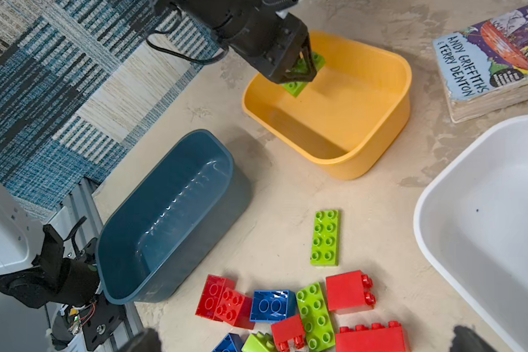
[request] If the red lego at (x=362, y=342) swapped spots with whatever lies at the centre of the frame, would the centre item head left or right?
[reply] right
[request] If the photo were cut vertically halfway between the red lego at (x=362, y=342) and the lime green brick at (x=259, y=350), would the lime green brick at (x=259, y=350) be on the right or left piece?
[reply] left
